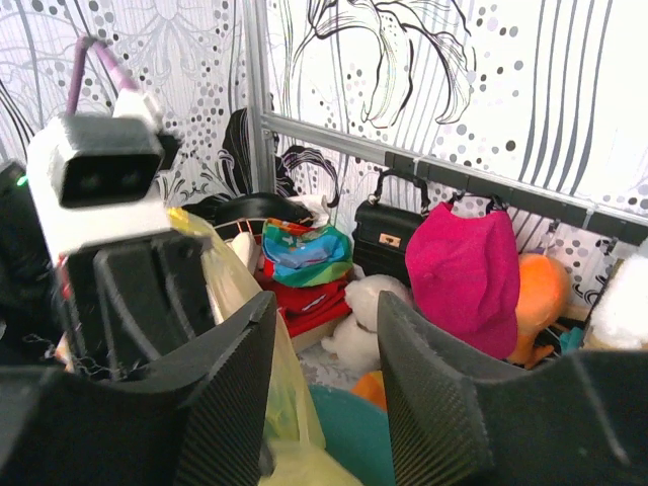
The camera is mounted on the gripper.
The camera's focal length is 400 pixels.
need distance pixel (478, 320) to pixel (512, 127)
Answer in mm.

284

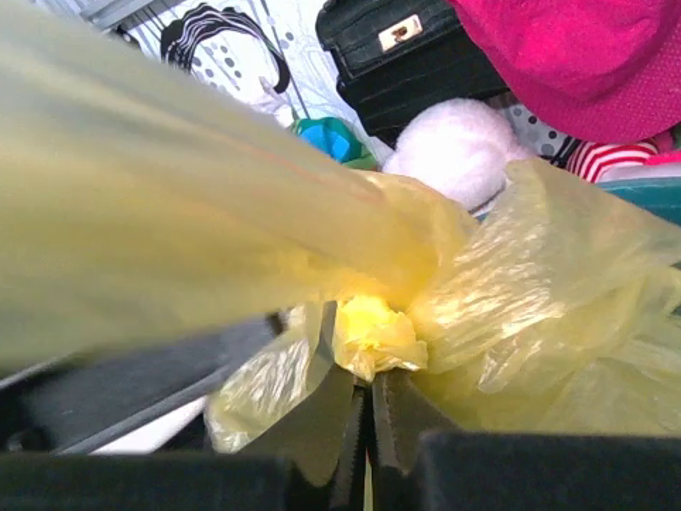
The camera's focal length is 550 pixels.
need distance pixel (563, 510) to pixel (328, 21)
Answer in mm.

564

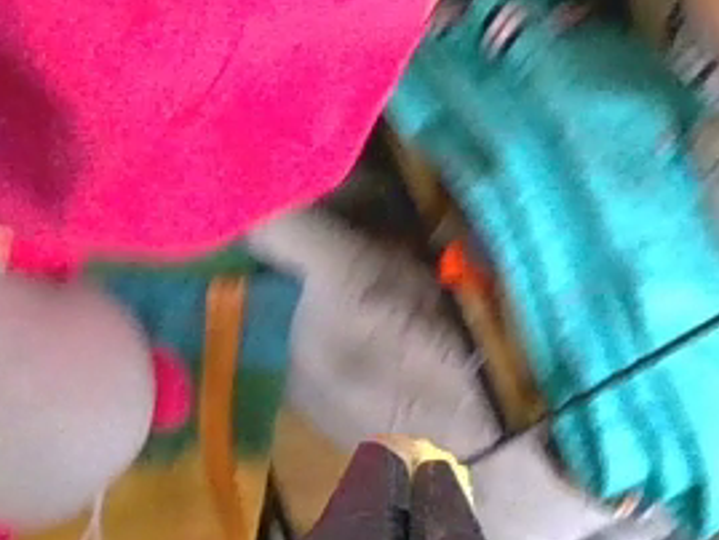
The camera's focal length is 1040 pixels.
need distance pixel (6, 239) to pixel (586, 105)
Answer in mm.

266

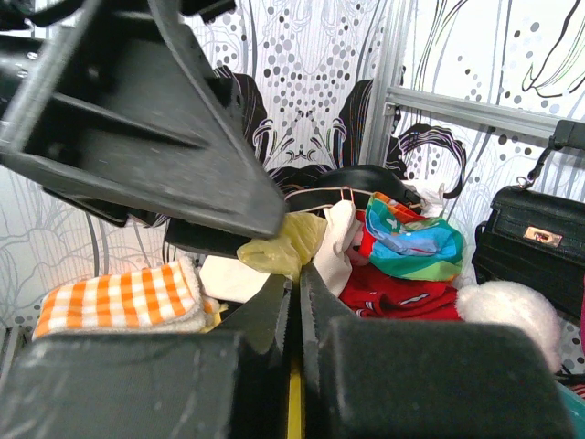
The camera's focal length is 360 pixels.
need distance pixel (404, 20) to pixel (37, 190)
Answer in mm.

740

